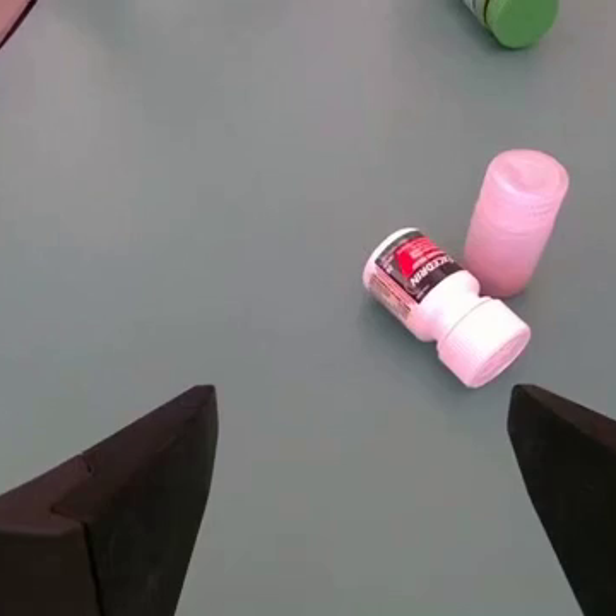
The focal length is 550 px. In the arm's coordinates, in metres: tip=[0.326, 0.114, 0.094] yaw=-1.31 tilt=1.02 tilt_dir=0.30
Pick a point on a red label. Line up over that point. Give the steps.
Red label: pixel (416, 262)
Where the gripper would land: (358, 550)
Gap right in the image ≈ 0.029 m
Gap up in the image ≈ 0.102 m
Image right, in the arm's axes = (cos(yaw), sin(yaw)) = (cos(-1.31), sin(-1.31)) = (0.258, -0.966)
Image up, in the arm's axes = (-sin(yaw), cos(yaw)) = (0.966, 0.258)
Move = gap right × image right + gap up × image up = 0.029 × (0.258, -0.966) + 0.102 × (0.966, 0.258) = (0.106, -0.002) m
Goal = tip + move = (0.326, 0.114) + (0.106, -0.002) = (0.432, 0.112) m
Distance to move = √(0.106² + (-0.002)²) = 0.106 m
Lined up to begin with (within 0.02 m)? 0.106 ≥ 0.02, so no
